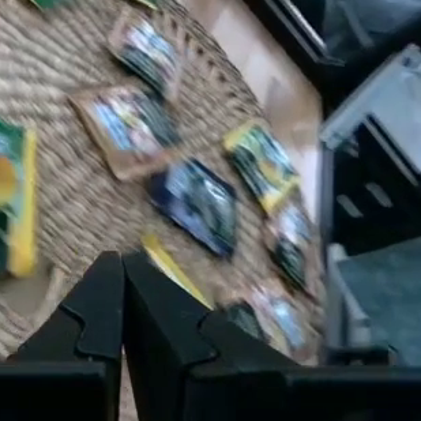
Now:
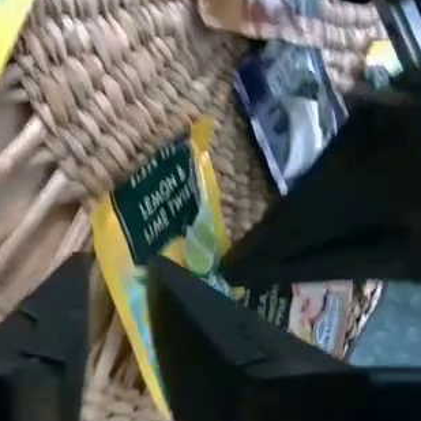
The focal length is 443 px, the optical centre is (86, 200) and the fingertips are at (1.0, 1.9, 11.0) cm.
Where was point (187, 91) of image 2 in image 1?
[128, 217]
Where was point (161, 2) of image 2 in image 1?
[92, 178]
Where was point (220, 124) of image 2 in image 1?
[154, 225]
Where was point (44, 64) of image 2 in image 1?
[51, 240]
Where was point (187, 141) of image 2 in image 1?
[143, 247]
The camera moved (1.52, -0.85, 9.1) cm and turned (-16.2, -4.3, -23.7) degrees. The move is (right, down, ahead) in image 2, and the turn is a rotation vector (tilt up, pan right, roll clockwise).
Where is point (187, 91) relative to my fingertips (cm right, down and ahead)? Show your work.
Same point in image 1: (128, 217)
Lens distortion: small
With the camera's turn undone = (128, 217) rotated by (16.2, 4.3, 23.7) degrees = (178, 116)
Disparity in y = 116 - 91 = 25 px
Pixels from centre = 116 - 200 = -84 px
Depth = (focal length * move down - pixels from centre * move ahead) / disparity = (443 * (-0.85) - (-84) * 9.1) / 25 = (-376.55 - (-764.4)) / 25 = 387.85 / 25 = 15.5 cm
Right of the camera = (x - centre x) * depth / focal length = (187 - 86) * 15.5 / 443 = 3.5 cm
Down from the camera = (y - centre y) * depth / focal length = (91 - 200) * 15.5 / 443 = -3.8 cm
From the fingertips = (right, down, depth) - fingertips = (3.5, -3.8, 15.5) - (1.0, 1.9, 11.0) = (2.5, -5.7, 4.5) cm
Would the fingertips close on that exact spot? no
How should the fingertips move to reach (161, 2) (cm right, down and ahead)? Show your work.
Same point in image 1: (92, 178)
Lens distortion: small
With the camera's turn undone = (92, 178) rotated by (16.2, 4.3, 23.7) degrees = (161, 62)
Disparity in y = 62 - 2 = 60 px
Pixels from centre = 62 - 200 = -138 px
Depth = (focal length * move down - pixels from centre * move ahead) / disparity = (443 * (-0.85) - (-138) * 9.1) / 60 = (-376.55 - (-1255.8)) / 60 = 879.25 / 60 = 14.7 cm
Right of the camera = (x - centre x) * depth / focal length = (161 - 86) * 14.7 / 443 = 2.5 cm
Down from the camera = (y - centre y) * depth / focal length = (2 - 200) * 14.7 / 443 = -6.6 cm
From the fingertips = (right, down, depth) - fingertips = (2.5, -6.6, 14.7) - (1.0, 1.9, 11.0) = (1.5, -8.5, 3.7) cm
Would the fingertips close on that exact spot? no
